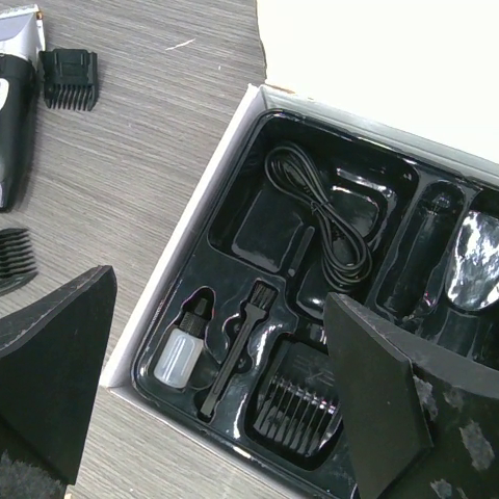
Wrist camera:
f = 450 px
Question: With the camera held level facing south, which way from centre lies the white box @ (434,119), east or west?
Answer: west

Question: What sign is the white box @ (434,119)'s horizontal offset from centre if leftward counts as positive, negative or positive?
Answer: negative

